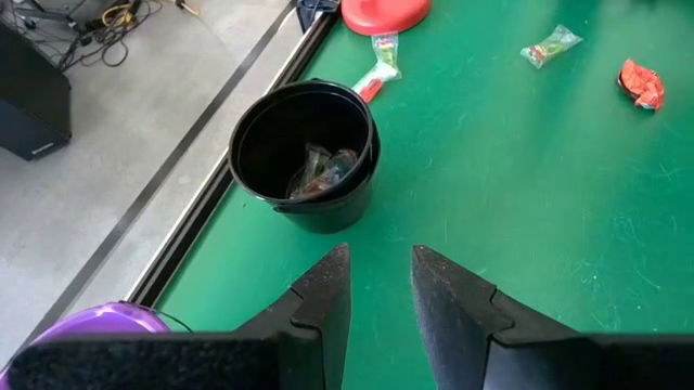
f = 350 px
the black bowl at (255, 141) depth along approach from fingertips (cm)	29.0
the black bowl at (255, 141) left-right relation to gripper	left
